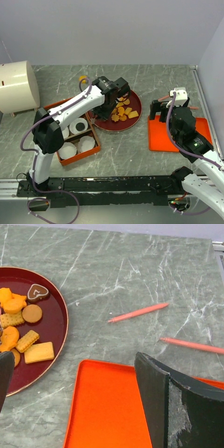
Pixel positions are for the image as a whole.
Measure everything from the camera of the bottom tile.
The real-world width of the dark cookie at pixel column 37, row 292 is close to 1.9 in.
